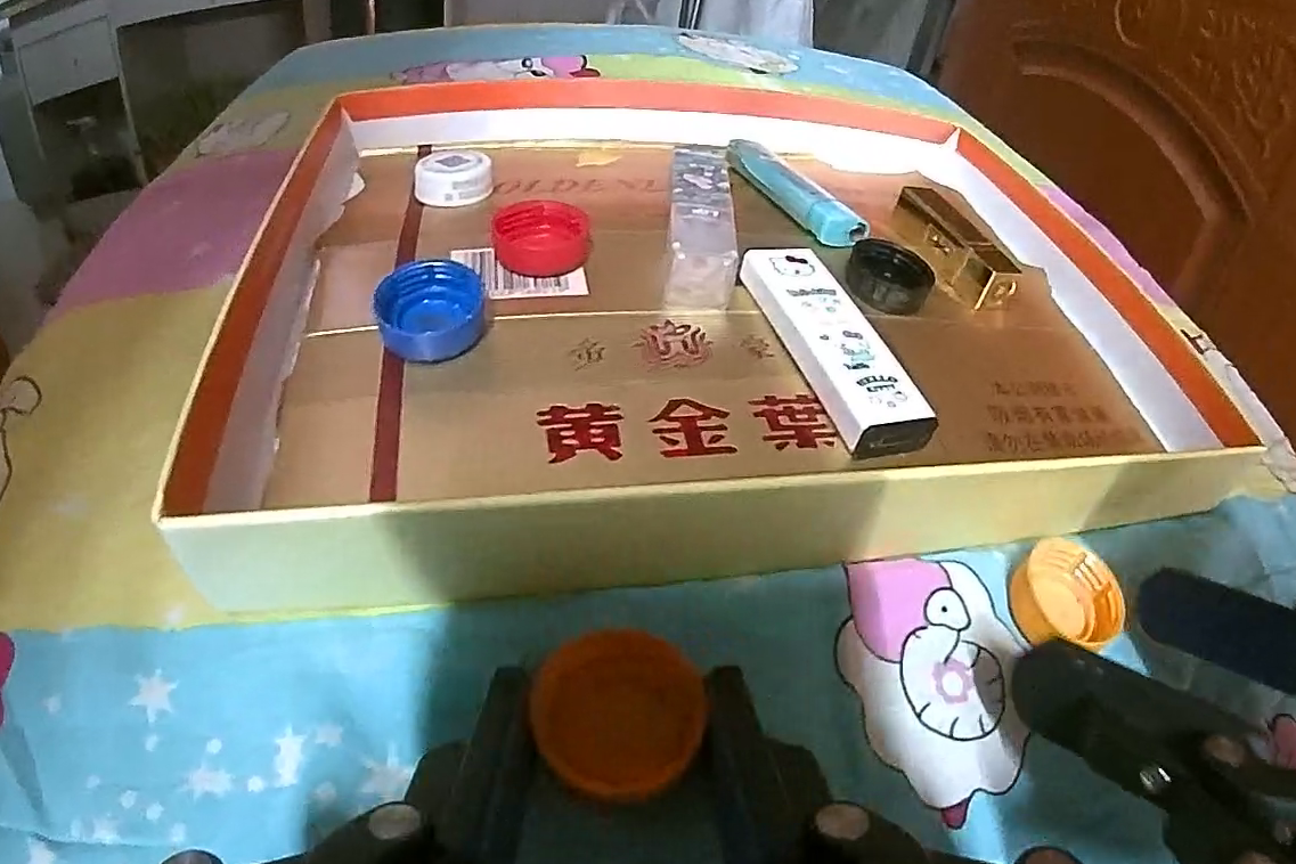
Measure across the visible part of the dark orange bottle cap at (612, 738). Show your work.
Actual span: about 3.0 cm
Edges: (602, 803), (631, 629)
Span in the image = sqrt((631 - 602)^2 + (803 - 629)^2) = 176 px
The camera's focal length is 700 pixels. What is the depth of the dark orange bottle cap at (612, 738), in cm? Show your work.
Depth = focal length * actual span / span in the image = 700 * 3.0 / 176 = 11.9 cm
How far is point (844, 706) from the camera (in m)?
0.13
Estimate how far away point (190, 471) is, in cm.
11.9
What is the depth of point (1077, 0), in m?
0.54
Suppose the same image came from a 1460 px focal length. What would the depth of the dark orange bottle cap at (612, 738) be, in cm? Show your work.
Depth = focal length * actual span / span in the image = 1460 * 3.0 / 176 = 24.9 cm
